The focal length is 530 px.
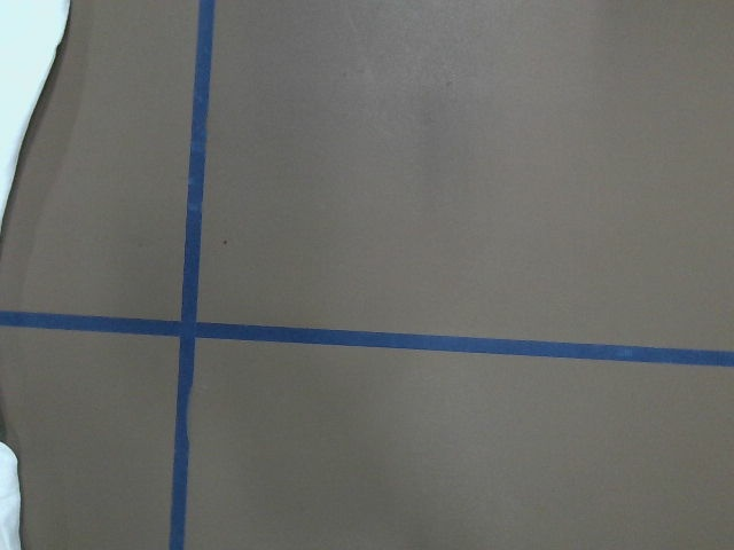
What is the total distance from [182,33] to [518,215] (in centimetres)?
24.1

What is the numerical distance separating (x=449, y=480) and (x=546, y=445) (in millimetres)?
67

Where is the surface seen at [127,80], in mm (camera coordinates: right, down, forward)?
(-152, -122, 335)

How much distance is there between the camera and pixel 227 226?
33.7cm

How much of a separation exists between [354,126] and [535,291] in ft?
0.509

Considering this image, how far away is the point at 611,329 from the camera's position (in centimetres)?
33.9

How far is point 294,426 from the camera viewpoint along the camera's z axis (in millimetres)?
341

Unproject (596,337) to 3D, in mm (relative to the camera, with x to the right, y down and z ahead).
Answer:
(146, 41, 339)

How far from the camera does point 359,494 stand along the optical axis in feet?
1.123

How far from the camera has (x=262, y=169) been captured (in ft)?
1.103

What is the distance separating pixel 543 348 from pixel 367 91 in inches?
7.81

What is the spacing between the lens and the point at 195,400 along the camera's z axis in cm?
34.1

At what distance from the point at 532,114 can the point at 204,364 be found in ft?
0.862

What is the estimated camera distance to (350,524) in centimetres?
34.3

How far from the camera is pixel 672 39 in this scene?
33.3cm

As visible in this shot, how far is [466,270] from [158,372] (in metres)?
0.207

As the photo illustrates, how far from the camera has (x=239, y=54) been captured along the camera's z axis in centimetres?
33.4

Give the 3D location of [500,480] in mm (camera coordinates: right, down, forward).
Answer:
(85, 134, 342)
